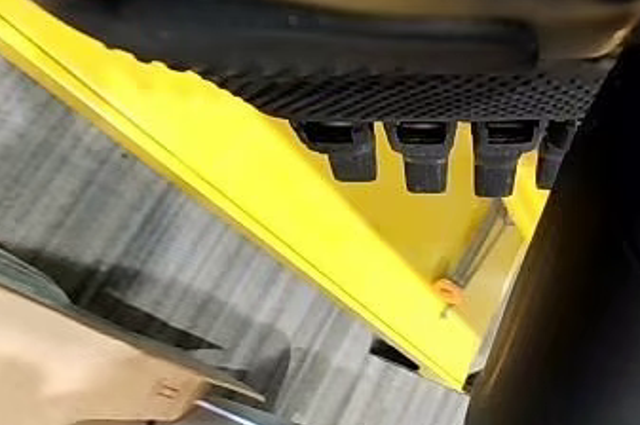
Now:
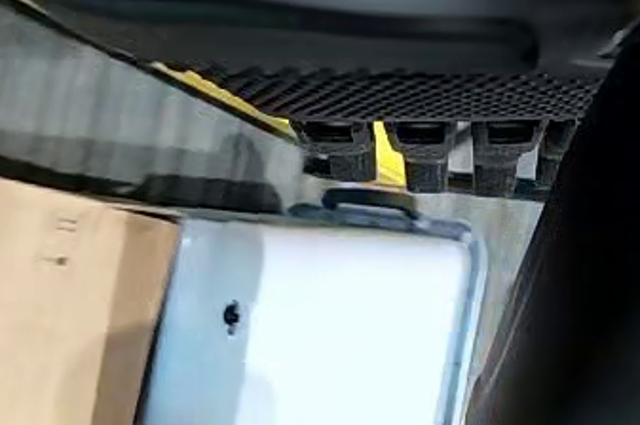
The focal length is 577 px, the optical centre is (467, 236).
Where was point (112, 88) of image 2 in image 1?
[224, 260]
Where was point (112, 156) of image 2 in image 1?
[202, 319]
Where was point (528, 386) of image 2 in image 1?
on the gripper
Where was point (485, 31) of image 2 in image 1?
on the gripper
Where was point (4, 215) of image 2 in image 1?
[107, 380]
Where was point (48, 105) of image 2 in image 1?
[168, 268]
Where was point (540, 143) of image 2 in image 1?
on the gripper
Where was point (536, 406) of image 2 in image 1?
on the gripper
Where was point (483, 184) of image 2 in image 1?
on the gripper
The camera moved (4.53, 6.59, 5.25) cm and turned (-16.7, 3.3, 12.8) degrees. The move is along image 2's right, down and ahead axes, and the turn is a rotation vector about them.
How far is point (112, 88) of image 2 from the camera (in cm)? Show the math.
Match in image 1: (224, 260)
Lens distortion: small
Corrected for the turn = (224, 260) rotated by (16.7, -3.3, -12.8) degrees = (172, 149)
Shift in y = 149 − 88 = 61 px
Pixels from centre = 149 − 236 = -87 px
Depth = (focal length × move down − pixels from centre × move ahead) ÷ shift = (577 × 6.59 − (-87) × 5.25) ÷ 61 = (3802.43 − (-456.75)) ÷ 61 = 4259.18 ÷ 61 = 69.8 cm
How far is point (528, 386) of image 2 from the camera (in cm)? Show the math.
Match in image 1: it moves with the camera, so can't triangulate
Estimated depth ≈ 7.5 cm
